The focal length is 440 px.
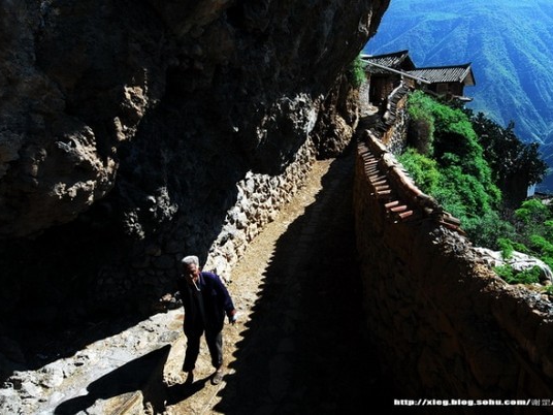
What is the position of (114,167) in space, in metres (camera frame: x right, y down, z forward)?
(-1.80, -0.44, 4.94)

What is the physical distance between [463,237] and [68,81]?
4.01m

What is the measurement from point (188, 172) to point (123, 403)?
10.5 feet

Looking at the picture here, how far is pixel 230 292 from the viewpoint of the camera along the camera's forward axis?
7525 mm

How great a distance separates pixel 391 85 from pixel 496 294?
930 inches

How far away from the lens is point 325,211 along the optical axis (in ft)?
37.7

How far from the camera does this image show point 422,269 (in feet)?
13.7

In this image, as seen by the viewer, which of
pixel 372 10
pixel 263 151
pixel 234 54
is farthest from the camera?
pixel 372 10

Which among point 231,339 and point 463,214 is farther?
point 463,214

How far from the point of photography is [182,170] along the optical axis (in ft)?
20.8

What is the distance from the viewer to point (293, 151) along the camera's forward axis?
8.73 metres

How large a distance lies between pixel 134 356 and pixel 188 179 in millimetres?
2517

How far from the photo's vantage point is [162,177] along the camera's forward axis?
19.1ft

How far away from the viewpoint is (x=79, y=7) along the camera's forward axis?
13.9 feet

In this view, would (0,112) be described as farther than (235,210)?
No

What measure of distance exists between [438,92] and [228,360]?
33.9 meters

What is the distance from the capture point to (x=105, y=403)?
4425mm

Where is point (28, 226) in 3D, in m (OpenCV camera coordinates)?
(-2.52, 0.19, 4.55)

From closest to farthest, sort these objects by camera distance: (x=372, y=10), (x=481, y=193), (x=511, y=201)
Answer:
1. (x=372, y=10)
2. (x=481, y=193)
3. (x=511, y=201)

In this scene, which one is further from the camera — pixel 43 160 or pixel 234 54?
pixel 234 54

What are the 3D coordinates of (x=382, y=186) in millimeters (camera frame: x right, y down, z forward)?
(1522, -304, 6291)

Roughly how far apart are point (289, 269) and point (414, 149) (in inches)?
496

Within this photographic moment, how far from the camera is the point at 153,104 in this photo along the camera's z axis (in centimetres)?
513
